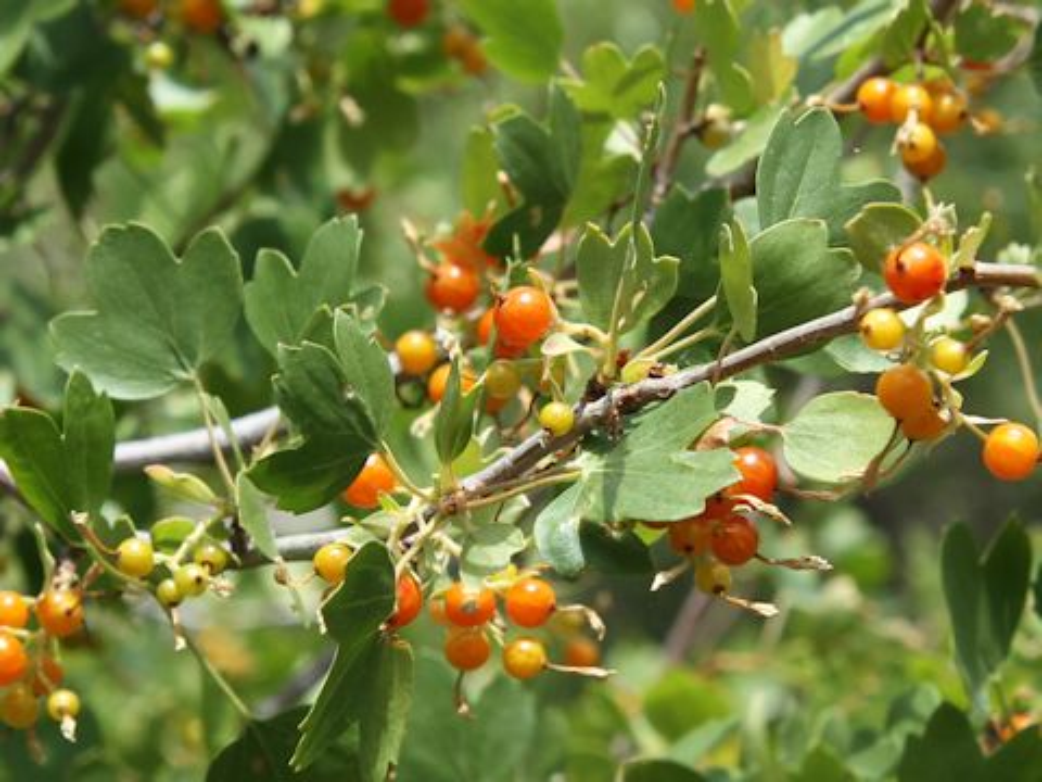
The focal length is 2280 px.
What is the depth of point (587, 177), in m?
0.37
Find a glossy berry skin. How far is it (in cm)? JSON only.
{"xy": [915, 272], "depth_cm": 28.4}
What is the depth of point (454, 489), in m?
0.31
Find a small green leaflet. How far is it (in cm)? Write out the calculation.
Position in the image: (150, 311)
Edges: (70, 370), (231, 248)
Size in the image = √((231 − 70)² + (370 − 248)²) = 202 px
Physical size ≈ 3.2 cm
Distance = focal length × physical size ÷ size in the image = 2280 × 3.2 ÷ 202 = 36.1 cm
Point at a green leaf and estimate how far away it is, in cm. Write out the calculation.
Position in the image: (352, 650)
Edges: (305, 767), (380, 546)
Size in the image = √((380 − 305)² + (767 − 546)²) = 233 px
Physical size ≈ 3.0 cm
Distance = focal length × physical size ÷ size in the image = 2280 × 3.0 ÷ 233 = 29.4 cm
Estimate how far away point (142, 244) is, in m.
0.35
